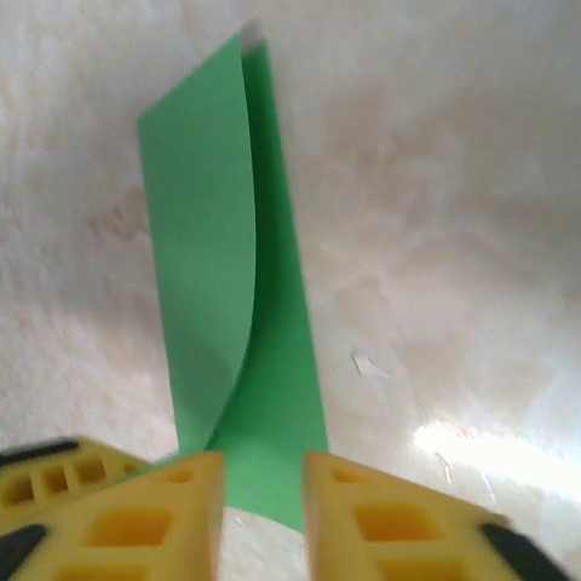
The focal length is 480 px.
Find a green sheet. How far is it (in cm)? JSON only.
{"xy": [241, 360], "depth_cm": 20.8}
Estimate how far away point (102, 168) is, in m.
0.275
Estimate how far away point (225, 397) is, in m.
0.221
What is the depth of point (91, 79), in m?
0.266
